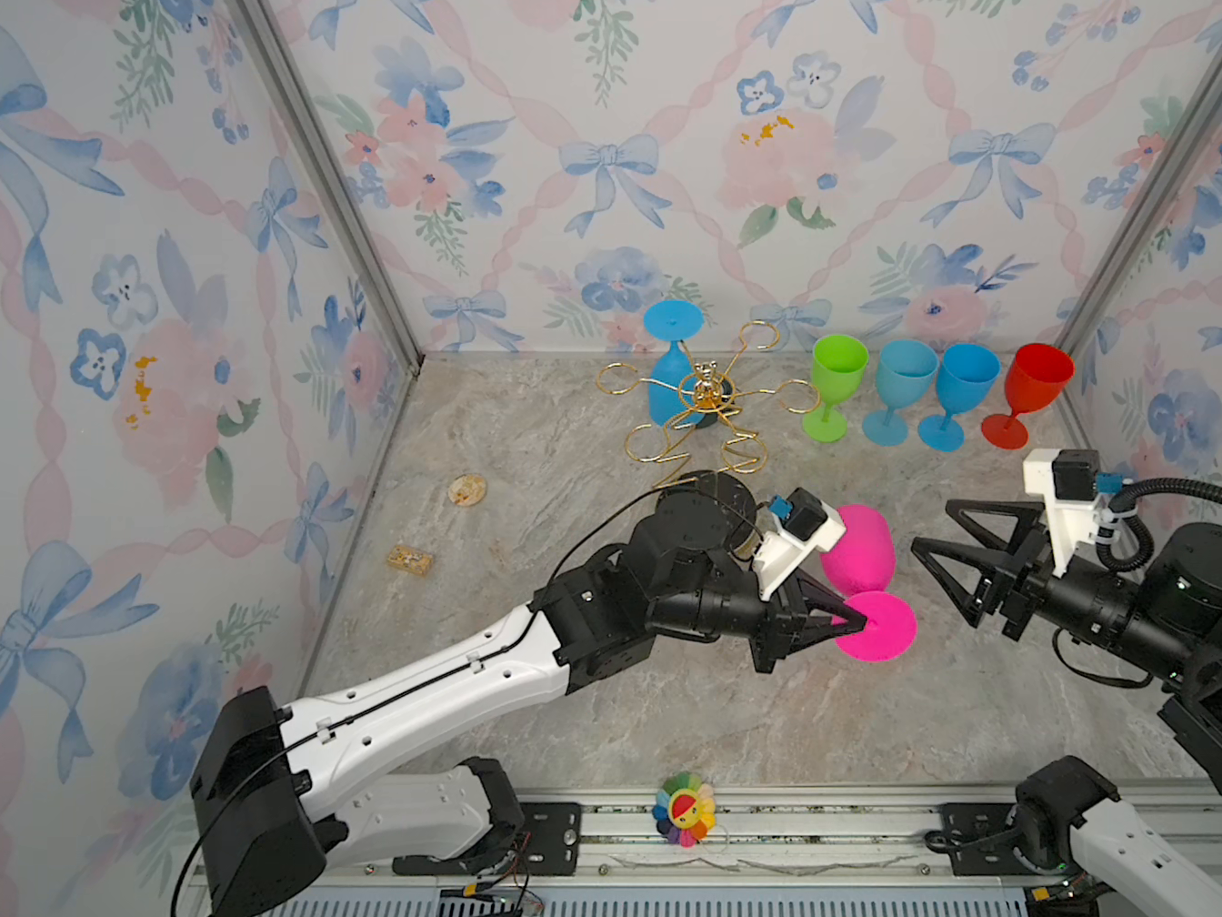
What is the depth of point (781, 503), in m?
0.555
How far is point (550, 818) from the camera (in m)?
0.769
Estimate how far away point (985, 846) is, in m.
0.750
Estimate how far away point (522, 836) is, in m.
0.690
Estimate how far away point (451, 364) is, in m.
1.226
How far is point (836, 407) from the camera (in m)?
1.163
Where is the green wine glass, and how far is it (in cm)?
(839, 364), 100.6 cm
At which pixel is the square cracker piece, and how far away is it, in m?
(419, 563), 0.959 m
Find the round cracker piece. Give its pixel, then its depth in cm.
(465, 490), 104.5 cm
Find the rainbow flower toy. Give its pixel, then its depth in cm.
(684, 808), 77.0 cm
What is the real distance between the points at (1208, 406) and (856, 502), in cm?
49.0
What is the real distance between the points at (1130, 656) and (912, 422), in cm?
67.5
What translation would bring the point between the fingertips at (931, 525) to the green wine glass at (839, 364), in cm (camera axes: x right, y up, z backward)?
0.5, 17.9, -41.1
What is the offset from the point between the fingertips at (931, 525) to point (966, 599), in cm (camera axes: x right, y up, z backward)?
1.0, -5.2, 5.1
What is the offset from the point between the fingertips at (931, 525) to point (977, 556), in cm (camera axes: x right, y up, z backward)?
1.1, -1.3, 7.3
